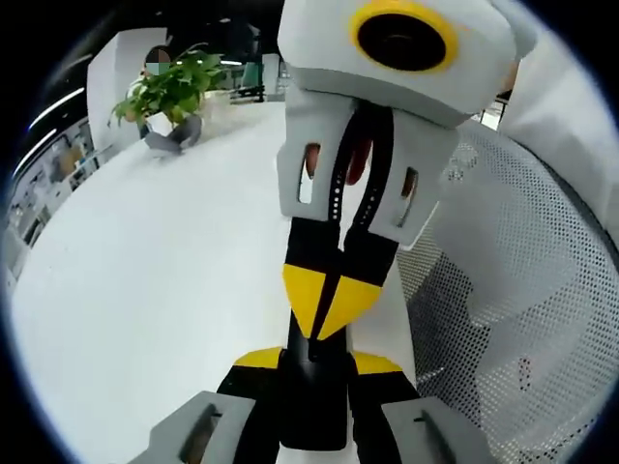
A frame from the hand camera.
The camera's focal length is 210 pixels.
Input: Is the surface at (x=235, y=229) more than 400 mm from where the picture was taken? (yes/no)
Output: no
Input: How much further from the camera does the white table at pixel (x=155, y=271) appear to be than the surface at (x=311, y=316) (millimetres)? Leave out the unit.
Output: 46
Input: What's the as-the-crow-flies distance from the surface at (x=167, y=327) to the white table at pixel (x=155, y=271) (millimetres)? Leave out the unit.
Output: 69
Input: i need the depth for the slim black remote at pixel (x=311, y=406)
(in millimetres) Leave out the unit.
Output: 83
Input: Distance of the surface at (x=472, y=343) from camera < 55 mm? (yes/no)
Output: no
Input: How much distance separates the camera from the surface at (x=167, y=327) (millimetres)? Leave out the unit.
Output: 122
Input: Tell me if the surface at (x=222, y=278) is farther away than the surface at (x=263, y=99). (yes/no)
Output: no
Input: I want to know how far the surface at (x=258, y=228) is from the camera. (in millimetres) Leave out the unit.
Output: 207
